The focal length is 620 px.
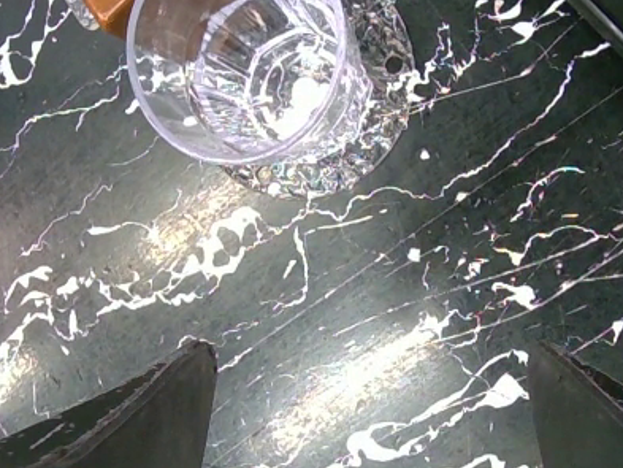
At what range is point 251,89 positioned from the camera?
317 millimetres

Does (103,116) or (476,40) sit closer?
(476,40)

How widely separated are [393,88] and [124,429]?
0.242m

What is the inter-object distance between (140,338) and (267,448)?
9.2cm

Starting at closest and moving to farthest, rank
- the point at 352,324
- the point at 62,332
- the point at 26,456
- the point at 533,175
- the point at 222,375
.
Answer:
the point at 26,456 < the point at 533,175 < the point at 352,324 < the point at 222,375 < the point at 62,332

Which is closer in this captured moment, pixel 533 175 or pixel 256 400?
pixel 533 175

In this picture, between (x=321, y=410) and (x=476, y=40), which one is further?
(x=321, y=410)

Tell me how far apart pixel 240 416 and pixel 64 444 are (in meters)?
0.252

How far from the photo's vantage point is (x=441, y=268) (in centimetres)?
30.0

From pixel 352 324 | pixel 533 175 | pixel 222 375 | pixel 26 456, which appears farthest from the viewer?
pixel 222 375

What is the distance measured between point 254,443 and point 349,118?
176mm

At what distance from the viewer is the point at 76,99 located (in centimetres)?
35.7

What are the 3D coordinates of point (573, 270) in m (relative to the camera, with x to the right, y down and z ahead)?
(0.124, 0.017, 0.282)

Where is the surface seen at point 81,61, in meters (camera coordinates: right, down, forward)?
(-0.123, -0.092, 0.356)

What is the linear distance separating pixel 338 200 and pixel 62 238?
0.159 m

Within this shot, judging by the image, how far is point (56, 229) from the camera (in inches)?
14.26

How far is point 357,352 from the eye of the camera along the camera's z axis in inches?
12.31

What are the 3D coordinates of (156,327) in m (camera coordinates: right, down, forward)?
(-0.084, 0.051, 0.345)

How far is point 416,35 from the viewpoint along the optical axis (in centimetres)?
30.4

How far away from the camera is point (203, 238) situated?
0.337 m

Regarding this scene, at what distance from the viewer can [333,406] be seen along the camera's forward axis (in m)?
0.316

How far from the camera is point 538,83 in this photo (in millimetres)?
287

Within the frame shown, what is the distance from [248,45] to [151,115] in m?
0.084
